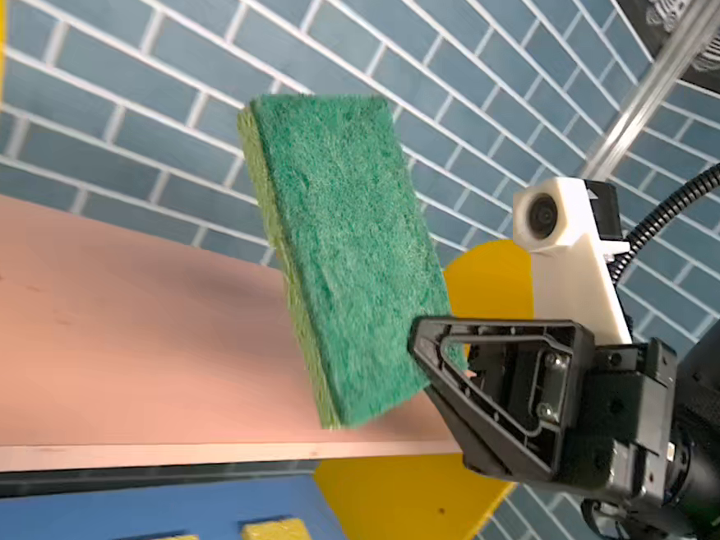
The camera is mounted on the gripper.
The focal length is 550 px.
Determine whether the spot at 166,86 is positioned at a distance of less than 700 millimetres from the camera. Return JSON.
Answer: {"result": true}
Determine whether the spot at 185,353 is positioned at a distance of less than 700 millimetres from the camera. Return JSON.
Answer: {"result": true}
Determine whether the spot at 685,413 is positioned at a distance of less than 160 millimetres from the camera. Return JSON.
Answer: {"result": false}
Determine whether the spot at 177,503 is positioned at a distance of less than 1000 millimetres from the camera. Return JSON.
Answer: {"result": true}
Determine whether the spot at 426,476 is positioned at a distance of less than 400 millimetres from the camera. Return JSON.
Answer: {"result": false}
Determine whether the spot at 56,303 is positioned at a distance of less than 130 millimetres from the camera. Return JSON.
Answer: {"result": false}
